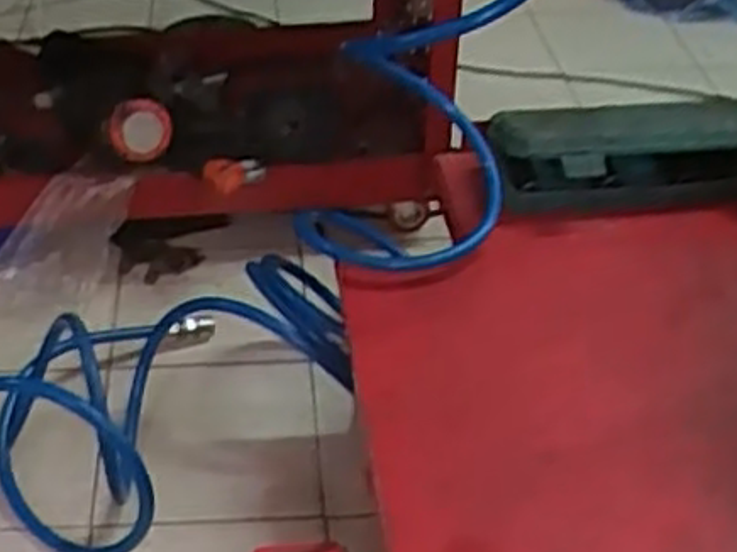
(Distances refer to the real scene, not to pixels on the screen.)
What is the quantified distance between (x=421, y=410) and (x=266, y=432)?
0.250 m

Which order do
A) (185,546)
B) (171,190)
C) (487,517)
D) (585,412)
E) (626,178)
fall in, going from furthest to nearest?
(171,190) → (626,178) → (185,546) → (585,412) → (487,517)

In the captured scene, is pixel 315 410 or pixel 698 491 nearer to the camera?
pixel 698 491

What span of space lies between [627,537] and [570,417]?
0.111 metres

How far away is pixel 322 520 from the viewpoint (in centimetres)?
94.6

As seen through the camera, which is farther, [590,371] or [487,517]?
[590,371]

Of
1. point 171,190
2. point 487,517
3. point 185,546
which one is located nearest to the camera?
point 487,517

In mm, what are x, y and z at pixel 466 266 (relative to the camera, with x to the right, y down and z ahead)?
(81, -8, 933)

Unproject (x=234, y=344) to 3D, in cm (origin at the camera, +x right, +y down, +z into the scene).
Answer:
(-13.6, 7.0, 111.5)

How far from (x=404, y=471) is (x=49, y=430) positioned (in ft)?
1.273

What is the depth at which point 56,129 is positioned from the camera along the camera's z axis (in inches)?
52.59

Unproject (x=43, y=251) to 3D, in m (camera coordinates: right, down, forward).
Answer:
(-0.346, -0.026, 1.154)

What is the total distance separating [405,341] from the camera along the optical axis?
2.874ft

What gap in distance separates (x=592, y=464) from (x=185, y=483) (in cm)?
37.3

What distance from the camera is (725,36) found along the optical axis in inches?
71.40

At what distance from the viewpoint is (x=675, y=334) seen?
88.9 cm

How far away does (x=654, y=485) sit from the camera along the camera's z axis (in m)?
0.762

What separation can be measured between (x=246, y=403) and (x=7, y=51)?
0.591m

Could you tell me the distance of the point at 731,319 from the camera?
35.41 inches

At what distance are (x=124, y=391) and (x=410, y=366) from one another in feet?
1.220

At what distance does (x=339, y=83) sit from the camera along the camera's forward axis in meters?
1.234

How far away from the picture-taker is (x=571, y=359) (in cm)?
86.3

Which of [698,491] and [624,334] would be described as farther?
[624,334]
